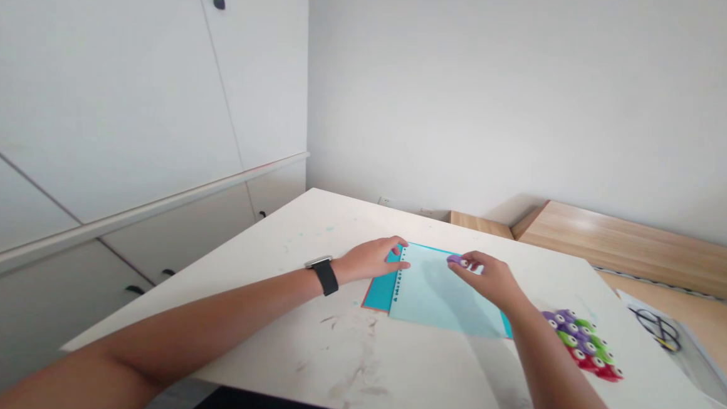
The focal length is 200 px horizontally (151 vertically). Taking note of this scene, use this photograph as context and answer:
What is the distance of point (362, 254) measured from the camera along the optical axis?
0.366 m

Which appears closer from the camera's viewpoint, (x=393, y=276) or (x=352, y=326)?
(x=352, y=326)

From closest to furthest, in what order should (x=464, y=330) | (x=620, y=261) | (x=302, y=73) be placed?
(x=464, y=330) → (x=302, y=73) → (x=620, y=261)

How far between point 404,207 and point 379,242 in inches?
35.01

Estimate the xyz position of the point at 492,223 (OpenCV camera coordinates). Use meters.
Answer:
(0.831, 0.170, 1.119)

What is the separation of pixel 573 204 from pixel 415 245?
1.021 metres

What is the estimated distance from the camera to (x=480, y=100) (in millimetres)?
871

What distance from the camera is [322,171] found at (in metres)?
1.211

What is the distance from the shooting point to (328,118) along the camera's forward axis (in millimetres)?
1071

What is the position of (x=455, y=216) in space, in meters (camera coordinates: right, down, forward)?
(0.572, 0.101, 1.132)

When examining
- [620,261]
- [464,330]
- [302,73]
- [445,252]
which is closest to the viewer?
[464,330]

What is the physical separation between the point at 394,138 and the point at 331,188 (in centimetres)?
55.2

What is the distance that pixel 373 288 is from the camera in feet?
1.311

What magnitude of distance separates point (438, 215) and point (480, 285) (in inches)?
37.69

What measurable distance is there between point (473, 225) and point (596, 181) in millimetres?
691

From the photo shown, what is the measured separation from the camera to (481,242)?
0.545 m

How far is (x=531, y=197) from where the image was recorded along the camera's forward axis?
892 millimetres

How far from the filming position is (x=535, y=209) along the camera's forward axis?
0.929 m

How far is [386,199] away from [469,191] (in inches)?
20.21

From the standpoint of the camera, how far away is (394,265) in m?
0.388

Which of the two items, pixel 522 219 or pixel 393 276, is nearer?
pixel 393 276

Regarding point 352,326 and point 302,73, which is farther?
point 302,73

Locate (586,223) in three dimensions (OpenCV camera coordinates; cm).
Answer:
(122.9, 14.7, 83.0)
